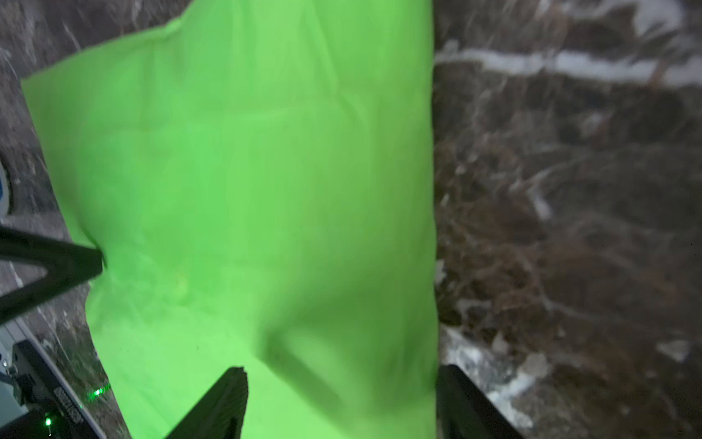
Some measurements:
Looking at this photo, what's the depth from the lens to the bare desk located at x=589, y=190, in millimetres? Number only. 92
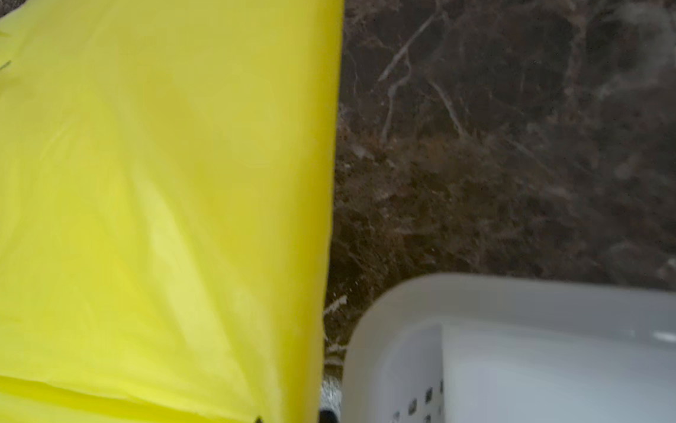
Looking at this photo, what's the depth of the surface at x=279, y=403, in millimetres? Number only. 80
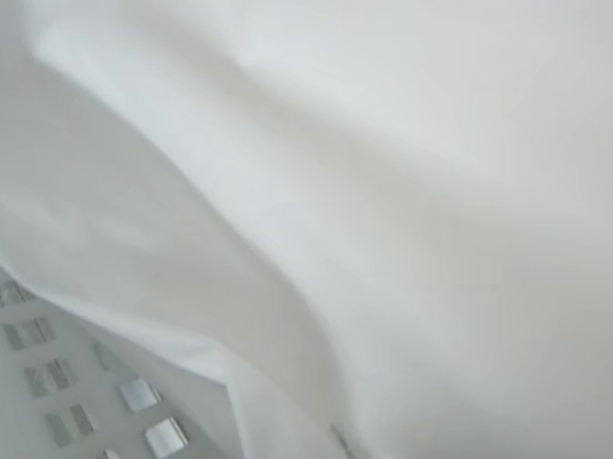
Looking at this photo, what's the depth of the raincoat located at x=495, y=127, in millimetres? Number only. 115
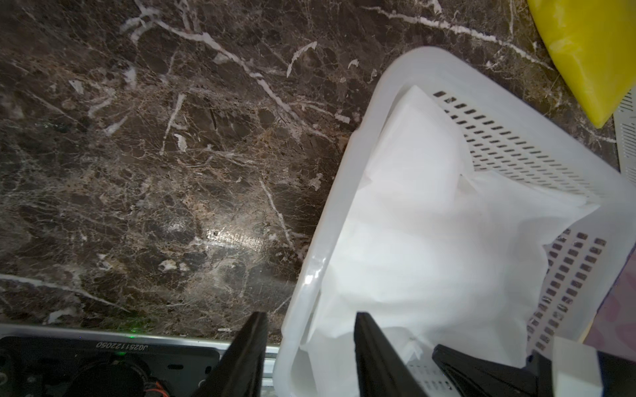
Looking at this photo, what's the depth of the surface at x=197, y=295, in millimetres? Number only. 244
